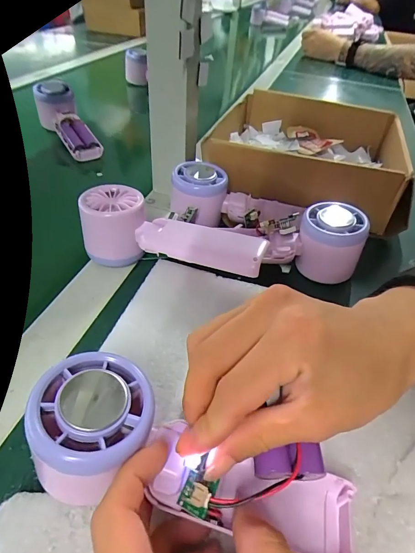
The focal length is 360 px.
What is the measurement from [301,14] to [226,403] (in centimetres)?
223.3

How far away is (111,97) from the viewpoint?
130.2 cm

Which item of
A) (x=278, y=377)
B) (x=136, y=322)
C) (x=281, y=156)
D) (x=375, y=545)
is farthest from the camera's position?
(x=281, y=156)

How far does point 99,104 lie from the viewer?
1.363 m

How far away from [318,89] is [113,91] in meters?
0.732

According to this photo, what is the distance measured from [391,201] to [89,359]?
32.1 cm

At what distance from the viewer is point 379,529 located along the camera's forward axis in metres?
0.180

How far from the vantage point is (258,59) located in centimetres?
217.1

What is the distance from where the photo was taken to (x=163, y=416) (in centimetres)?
22.0

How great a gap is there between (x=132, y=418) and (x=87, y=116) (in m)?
1.551

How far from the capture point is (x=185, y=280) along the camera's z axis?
0.302 m

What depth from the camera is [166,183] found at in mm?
414

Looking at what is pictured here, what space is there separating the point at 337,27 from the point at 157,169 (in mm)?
1269

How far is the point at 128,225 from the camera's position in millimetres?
299

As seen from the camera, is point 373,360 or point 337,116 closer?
point 373,360

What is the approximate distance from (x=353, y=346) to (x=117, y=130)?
5.162 ft

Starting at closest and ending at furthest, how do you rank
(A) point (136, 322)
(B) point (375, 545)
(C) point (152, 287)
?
1. (B) point (375, 545)
2. (A) point (136, 322)
3. (C) point (152, 287)

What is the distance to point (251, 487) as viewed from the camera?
7.32 inches

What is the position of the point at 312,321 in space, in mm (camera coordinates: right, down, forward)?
(44, 18, 148)

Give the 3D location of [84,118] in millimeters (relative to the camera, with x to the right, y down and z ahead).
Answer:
(-511, -655, 1475)

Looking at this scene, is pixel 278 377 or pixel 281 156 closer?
pixel 278 377

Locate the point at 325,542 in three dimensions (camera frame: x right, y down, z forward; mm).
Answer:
(58, 131, 175)

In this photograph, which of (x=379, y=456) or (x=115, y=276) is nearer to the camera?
(x=379, y=456)
